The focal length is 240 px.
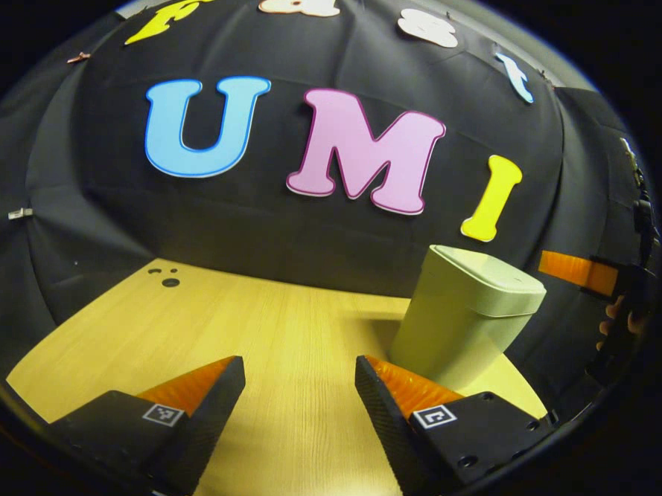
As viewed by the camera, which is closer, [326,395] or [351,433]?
[351,433]

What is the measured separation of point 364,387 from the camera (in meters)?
0.124

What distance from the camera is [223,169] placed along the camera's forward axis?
0.526 metres

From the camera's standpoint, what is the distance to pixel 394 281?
2.337ft

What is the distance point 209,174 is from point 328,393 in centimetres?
61.9

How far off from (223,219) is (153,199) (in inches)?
9.20

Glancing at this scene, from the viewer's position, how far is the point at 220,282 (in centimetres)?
64.6

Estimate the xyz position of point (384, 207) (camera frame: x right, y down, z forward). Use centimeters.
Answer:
(14.2, -11.9, 60.6)

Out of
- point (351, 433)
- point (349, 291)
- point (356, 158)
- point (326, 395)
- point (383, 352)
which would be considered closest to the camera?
point (351, 433)

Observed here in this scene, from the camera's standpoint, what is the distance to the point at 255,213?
0.598 m

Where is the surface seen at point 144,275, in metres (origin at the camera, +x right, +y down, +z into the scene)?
(-0.561, 0.092, 0.559)

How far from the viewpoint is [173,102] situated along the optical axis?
0.412 m

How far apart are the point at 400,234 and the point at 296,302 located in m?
0.361

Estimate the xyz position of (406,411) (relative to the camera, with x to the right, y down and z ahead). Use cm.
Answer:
(3.7, 8.2, 7.9)

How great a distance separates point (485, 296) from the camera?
24.7cm

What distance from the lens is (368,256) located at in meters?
0.679

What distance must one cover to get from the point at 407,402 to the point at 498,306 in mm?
232

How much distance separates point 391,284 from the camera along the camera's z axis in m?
0.719

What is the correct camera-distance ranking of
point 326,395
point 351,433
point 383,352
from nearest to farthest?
point 351,433 < point 326,395 < point 383,352

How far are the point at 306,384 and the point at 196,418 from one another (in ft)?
1.173

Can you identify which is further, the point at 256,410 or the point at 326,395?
the point at 326,395

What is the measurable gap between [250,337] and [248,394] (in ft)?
0.541

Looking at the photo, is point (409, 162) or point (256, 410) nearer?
point (256, 410)
